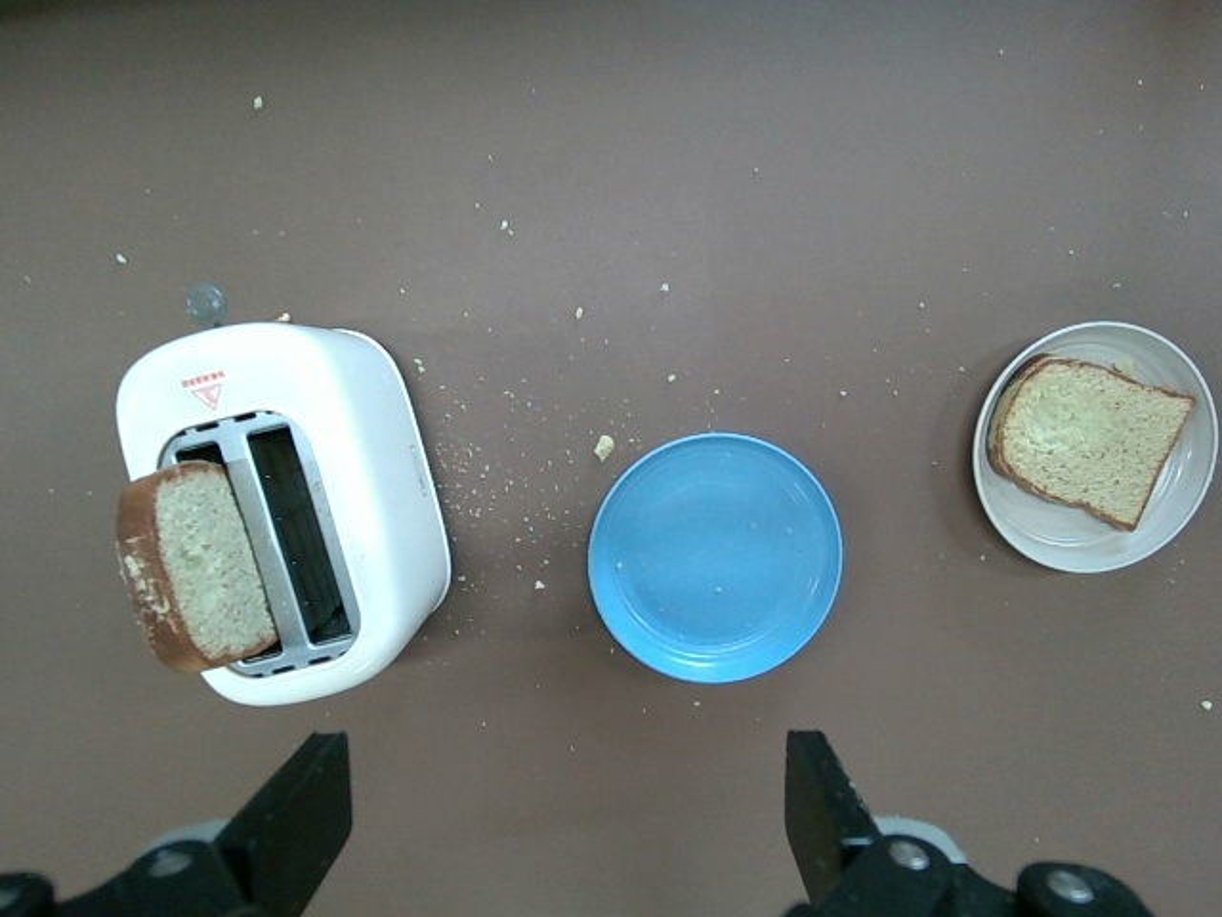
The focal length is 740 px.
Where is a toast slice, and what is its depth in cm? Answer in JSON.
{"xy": [1083, 438], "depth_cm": 57.3}
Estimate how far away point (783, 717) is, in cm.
61.4
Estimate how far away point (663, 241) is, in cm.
56.5
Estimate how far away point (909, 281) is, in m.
0.576
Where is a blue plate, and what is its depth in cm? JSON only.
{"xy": [715, 543], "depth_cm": 58.8}
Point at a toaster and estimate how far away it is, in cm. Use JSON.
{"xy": [294, 405], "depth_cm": 41.1}
